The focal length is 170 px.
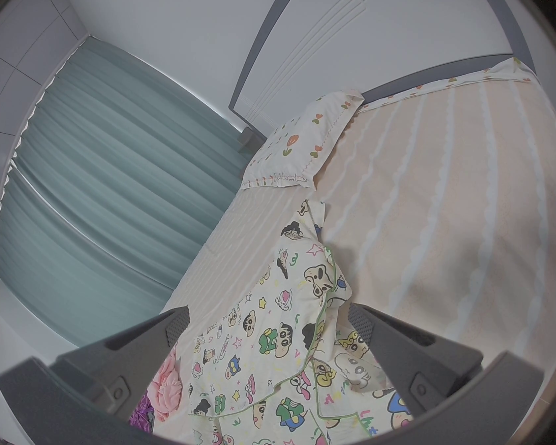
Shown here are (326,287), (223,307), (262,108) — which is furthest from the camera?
(262,108)

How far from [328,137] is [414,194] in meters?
0.333

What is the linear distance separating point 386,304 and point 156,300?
1.953 meters

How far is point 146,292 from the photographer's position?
1333 mm

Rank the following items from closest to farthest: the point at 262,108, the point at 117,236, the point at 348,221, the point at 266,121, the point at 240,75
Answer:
the point at 348,221 < the point at 240,75 < the point at 262,108 < the point at 266,121 < the point at 117,236

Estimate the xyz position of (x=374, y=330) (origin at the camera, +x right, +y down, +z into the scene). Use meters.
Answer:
(0.046, 0.050, 0.066)

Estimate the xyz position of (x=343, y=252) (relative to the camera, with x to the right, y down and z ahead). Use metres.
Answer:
(0.108, 0.049, 0.271)

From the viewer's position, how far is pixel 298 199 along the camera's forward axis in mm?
484

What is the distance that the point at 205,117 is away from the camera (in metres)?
1.324

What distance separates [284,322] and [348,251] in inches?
5.92

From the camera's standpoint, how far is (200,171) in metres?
1.400

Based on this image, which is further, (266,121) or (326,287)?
(266,121)

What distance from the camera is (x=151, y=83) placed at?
1007 mm

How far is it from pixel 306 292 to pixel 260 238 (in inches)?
13.09

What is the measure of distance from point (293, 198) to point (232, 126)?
126.5 cm

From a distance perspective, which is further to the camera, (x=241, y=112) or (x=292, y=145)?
(x=241, y=112)

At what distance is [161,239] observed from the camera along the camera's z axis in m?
1.342

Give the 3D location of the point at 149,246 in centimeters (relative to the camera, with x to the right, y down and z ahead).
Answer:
(-117.7, 22.5, 130.5)

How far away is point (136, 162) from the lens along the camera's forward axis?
44.36 inches

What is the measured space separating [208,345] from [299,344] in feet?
1.142

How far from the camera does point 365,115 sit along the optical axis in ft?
1.488

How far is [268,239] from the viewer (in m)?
0.487

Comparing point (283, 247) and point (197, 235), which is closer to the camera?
point (283, 247)
